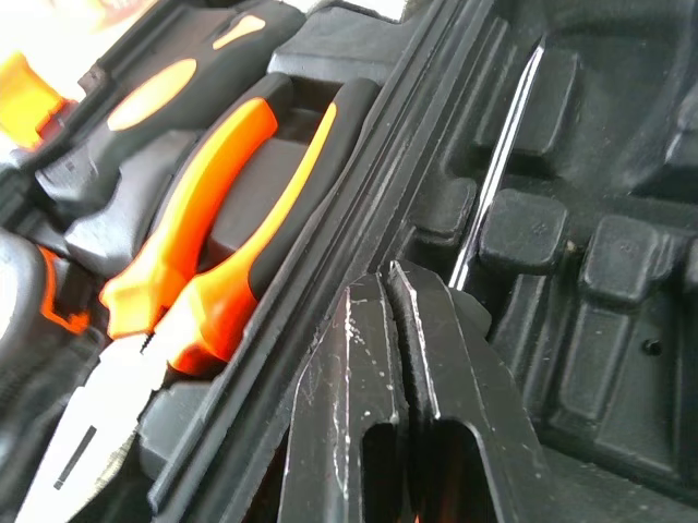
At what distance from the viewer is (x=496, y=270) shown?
0.322ft

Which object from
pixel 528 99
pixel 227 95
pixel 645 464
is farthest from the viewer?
pixel 227 95

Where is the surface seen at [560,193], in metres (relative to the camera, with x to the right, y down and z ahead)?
(0.055, -0.018, 0.112)

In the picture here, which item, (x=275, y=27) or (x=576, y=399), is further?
(x=275, y=27)

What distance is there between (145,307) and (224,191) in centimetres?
4.2

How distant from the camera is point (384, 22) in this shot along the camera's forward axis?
0.147m

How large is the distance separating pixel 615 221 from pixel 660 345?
0.027 metres

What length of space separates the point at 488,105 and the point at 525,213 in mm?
44

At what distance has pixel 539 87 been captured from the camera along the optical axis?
4.87 inches

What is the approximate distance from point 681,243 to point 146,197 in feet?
0.444

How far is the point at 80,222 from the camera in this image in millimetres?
133

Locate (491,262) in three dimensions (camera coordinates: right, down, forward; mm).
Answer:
(32, 0, 97)

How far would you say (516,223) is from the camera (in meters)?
0.097

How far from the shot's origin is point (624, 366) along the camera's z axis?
87mm

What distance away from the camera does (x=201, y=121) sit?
146 millimetres

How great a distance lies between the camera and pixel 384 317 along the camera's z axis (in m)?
0.075

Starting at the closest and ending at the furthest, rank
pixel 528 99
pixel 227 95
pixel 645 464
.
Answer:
pixel 645 464
pixel 528 99
pixel 227 95

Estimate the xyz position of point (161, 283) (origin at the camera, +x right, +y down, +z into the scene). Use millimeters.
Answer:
(-49, 6, 110)

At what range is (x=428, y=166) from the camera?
0.363 ft

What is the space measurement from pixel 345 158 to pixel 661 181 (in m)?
0.078

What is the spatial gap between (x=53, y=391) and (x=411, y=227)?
0.100m

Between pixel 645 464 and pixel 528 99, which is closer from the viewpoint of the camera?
pixel 645 464
